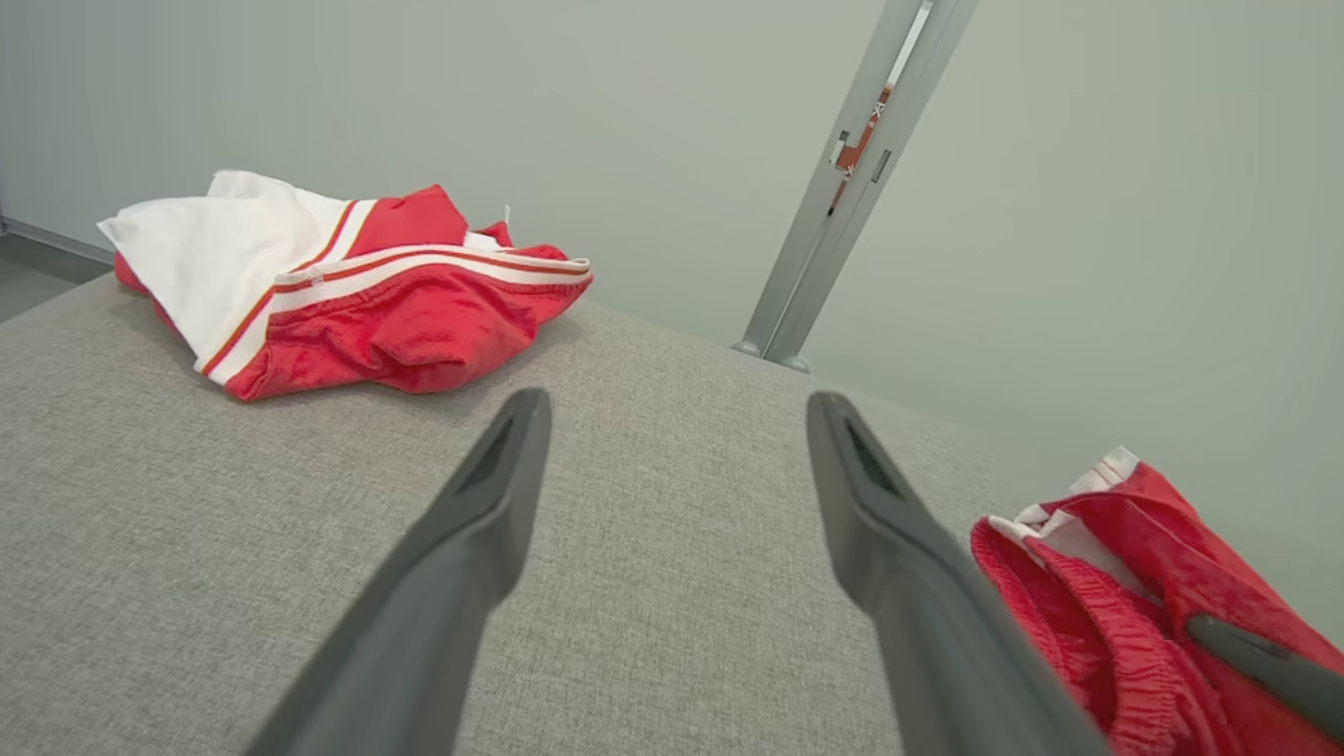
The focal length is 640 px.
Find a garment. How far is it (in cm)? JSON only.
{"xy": [316, 290], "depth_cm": 28.1}
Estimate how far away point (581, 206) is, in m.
0.734
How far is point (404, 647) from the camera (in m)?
0.064
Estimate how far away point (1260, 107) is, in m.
0.614
